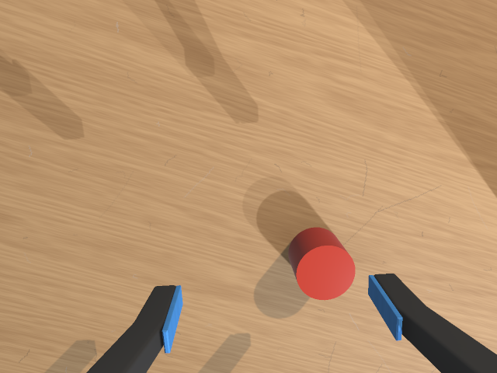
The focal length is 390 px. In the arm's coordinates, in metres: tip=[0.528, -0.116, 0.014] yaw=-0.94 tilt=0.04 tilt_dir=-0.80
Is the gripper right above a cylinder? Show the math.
Cylinder: pixel (320, 264)
Going straight down, the gripper lands at: (260, 228)
Gap right in the image ~ 0.031 m
Gap up in the image ~ -0.012 m
Image right, in the arm's axes = (cos(yaw), sin(yaw)) = (cos(-0.94), sin(-0.94)) = (0.590, -0.808)
Image up, in the arm's axes = (-sin(yaw), cos(yaw)) = (0.808, 0.590)
Move = gap right * image right + gap up * image up = 0.031 * (0.590, -0.808) + (-0.012) * (0.808, 0.590) = (0.009, -0.032) m
Goal = tip + move = (0.528, -0.116) + (0.009, -0.032) = (0.537, -0.148) m
Distance to move = sqrt(0.009**2 + (-0.032)**2) = 0.033 m
Lined up (within 0.02 m)? 0.033 >= 0.02, so no
